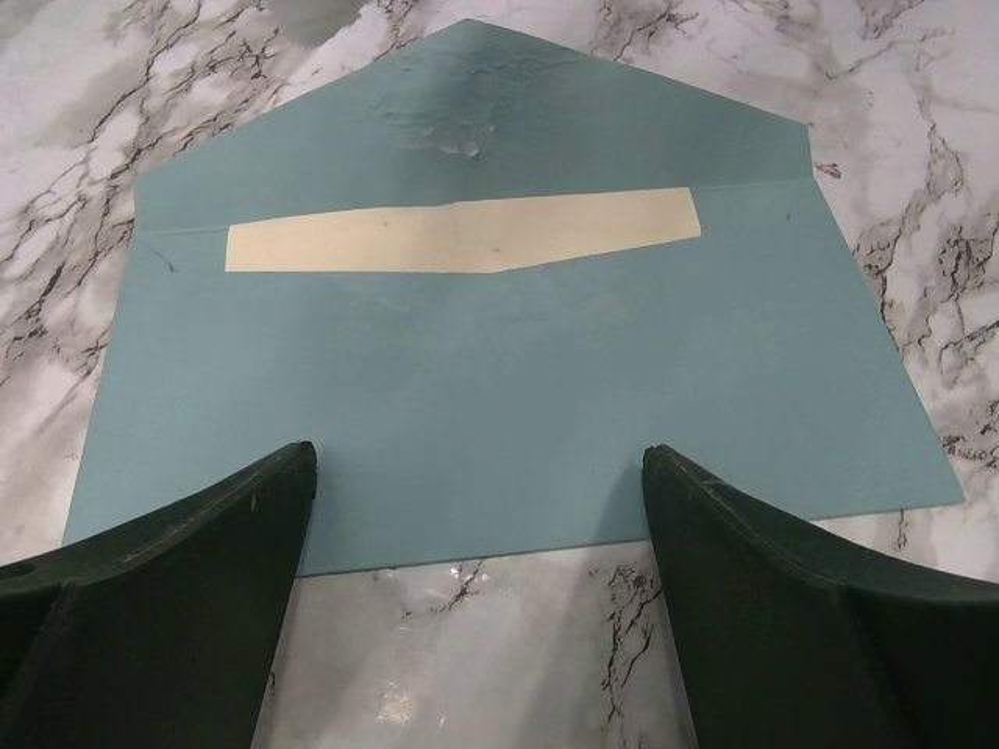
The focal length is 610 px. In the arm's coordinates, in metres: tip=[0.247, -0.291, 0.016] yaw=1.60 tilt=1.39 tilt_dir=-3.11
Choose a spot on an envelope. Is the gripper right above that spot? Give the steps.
Envelope: at (479, 397)
Spot straight below the gripper: (478, 467)
Gap right in the picture ≈ 0.001 m
Gap up in the picture ≈ 0.019 m
Picture right, in the arm's axes = (cos(yaw), sin(yaw)) = (cos(1.60), sin(1.60)) = (-0.029, 1.000)
Picture up, in the arm's axes = (-sin(yaw), cos(yaw)) = (-1.000, -0.029)
Move = gap right × picture right + gap up × picture up = 0.001 × (-0.029, 1.000) + 0.019 × (-1.000, -0.029) = (-0.019, 0.000) m
Goal = tip + move = (0.247, -0.291) + (-0.019, 0.000) = (0.228, -0.291) m
Length of the move = √((-0.019)² + 0.000²) = 0.019 m
Lined up (within 0.02 m)? 0.019 < 0.02, so yes
